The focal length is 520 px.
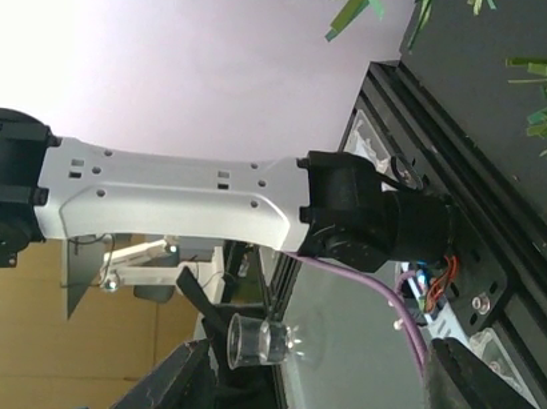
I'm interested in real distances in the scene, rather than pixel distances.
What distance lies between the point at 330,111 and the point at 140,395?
2.310 feet

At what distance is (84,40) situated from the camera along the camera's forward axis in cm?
63.2

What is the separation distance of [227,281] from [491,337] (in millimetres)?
1085

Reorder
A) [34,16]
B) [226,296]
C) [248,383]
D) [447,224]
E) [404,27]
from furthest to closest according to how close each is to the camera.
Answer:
[226,296] > [248,383] > [404,27] > [34,16] > [447,224]

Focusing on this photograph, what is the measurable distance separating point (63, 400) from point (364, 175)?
3419 millimetres

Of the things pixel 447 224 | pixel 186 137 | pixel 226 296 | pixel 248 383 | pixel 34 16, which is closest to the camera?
pixel 447 224

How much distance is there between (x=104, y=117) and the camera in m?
0.705

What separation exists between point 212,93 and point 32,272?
3.456 m

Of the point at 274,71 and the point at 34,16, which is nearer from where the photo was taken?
the point at 34,16

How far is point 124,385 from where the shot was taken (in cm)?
341.3

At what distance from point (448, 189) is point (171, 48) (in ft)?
1.275

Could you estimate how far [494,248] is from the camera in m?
0.402

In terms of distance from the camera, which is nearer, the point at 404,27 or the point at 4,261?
the point at 4,261

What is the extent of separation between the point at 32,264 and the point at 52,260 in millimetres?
130

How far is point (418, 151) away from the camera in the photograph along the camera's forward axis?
529 mm

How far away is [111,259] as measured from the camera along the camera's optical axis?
4.455 feet

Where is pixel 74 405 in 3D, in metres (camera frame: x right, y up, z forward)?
(-1.219, -1.232, 3.304)

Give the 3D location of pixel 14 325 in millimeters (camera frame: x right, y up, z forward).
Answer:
(-1681, -786, 3503)

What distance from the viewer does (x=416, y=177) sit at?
1.703ft

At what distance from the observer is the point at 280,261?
1.019 metres

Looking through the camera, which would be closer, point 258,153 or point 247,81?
point 247,81

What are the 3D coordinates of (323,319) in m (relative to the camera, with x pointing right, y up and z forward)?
(0.073, -0.166, 0.763)

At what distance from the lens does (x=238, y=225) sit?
0.408 m
